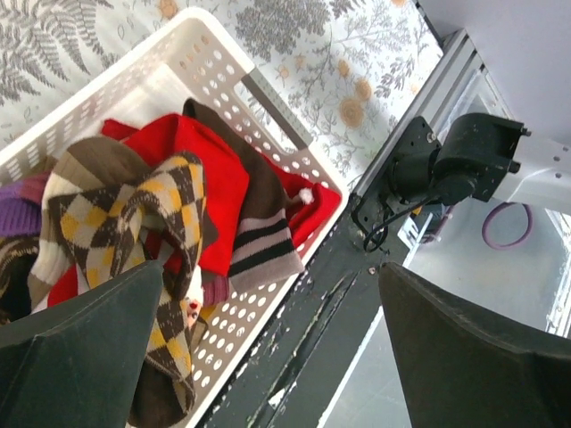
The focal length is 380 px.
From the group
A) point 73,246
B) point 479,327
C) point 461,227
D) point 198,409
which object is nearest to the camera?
point 479,327

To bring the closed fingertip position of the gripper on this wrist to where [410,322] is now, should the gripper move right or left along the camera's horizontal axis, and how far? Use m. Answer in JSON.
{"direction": "right", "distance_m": 0.043}

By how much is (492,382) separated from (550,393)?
1.5 cm

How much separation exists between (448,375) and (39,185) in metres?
0.251

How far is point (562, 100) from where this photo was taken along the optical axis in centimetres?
64.7

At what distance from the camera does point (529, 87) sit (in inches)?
25.99

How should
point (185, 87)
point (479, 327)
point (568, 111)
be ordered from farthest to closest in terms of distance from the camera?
point (568, 111) > point (185, 87) > point (479, 327)

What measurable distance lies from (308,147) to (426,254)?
11.74 inches

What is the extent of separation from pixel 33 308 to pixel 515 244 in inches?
28.73

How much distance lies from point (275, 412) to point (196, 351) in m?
0.130

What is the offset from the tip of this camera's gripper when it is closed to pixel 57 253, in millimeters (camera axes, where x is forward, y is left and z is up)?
(72, 129, -3)

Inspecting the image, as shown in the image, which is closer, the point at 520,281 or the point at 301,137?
the point at 301,137

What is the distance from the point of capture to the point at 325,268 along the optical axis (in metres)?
0.447

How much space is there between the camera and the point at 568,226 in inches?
32.07

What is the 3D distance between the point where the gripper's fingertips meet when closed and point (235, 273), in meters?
0.183

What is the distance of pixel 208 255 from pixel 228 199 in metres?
0.051

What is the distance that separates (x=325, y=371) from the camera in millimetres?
431

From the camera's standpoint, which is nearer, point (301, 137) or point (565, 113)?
point (301, 137)

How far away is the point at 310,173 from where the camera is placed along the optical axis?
36.3 centimetres

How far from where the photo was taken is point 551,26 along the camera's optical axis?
57.7cm

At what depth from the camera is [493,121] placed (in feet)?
1.334

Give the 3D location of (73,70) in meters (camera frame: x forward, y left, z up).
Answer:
(0.315, 0.177, 0.120)

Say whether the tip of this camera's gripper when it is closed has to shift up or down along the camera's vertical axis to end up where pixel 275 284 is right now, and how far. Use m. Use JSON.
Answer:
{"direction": "down", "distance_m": 0.039}

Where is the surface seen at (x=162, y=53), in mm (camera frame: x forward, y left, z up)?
(320, 103, 135)

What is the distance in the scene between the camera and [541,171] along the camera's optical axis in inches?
14.67

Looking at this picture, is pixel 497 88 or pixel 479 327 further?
pixel 497 88

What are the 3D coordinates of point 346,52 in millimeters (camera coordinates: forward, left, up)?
(492, -78, 207)
